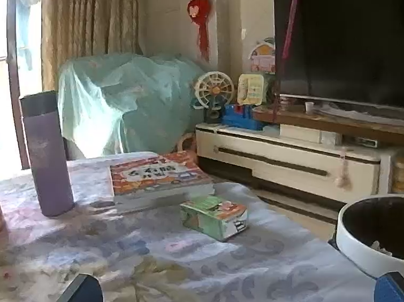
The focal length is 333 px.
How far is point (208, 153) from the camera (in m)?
1.94
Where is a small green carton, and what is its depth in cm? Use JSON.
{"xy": [214, 216], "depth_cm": 39.4}
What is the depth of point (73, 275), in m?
0.32
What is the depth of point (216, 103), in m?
1.95
